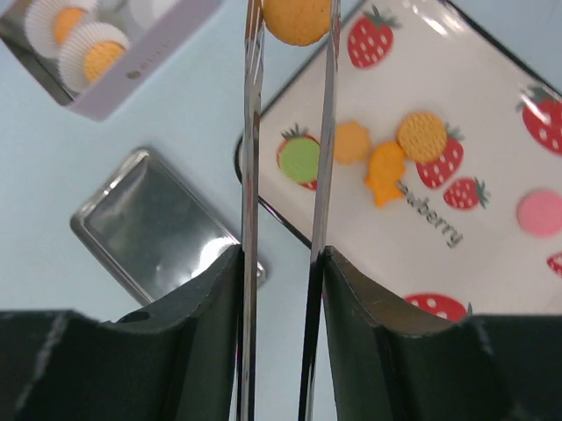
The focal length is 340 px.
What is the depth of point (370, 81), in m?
0.342
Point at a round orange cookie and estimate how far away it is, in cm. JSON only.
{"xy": [298, 19], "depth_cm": 18.1}
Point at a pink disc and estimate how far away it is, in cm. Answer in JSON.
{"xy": [537, 213], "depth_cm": 32.9}
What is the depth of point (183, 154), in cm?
35.9
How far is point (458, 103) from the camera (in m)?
0.336
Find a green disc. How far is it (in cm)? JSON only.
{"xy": [299, 160], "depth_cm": 34.0}
